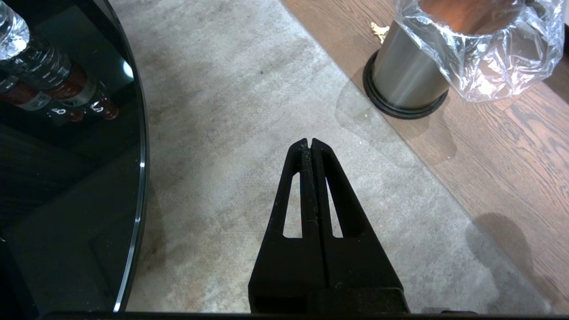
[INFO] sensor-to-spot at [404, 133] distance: 77.6cm
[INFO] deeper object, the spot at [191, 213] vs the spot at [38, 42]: the spot at [191, 213]
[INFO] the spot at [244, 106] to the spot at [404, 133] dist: 44.2cm
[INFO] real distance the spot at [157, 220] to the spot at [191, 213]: 8.8cm
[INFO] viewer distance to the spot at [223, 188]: 74.4cm
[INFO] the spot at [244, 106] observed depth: 80.7cm
